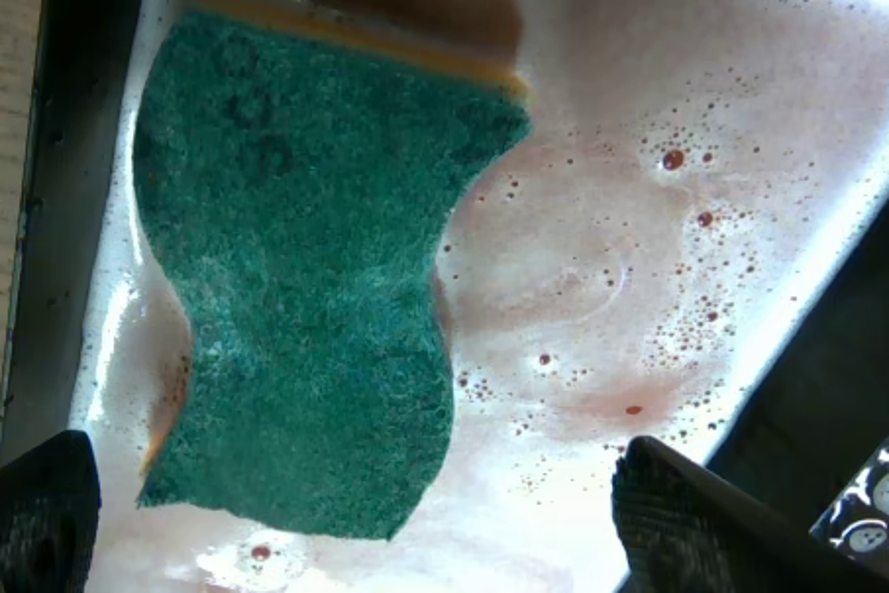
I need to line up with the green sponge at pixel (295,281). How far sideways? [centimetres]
Left: 1.2 cm.
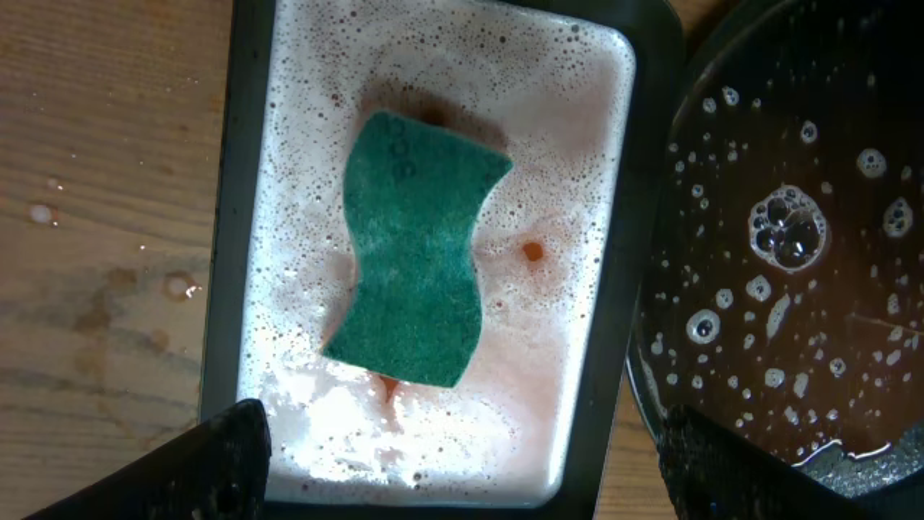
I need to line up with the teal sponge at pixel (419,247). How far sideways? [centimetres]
Left: 2.0 cm.
